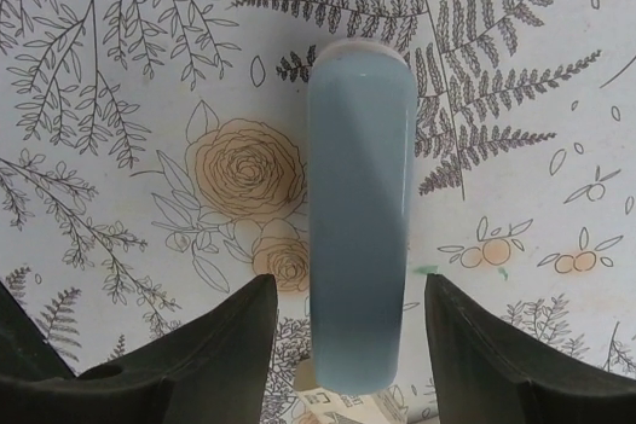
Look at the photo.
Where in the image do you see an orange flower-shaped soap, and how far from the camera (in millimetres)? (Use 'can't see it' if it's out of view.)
can't see it
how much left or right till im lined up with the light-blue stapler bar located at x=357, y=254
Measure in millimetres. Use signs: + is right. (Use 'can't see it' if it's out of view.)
2
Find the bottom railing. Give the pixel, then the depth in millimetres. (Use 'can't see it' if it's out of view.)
can't see it
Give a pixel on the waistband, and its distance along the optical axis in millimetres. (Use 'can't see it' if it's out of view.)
can't see it
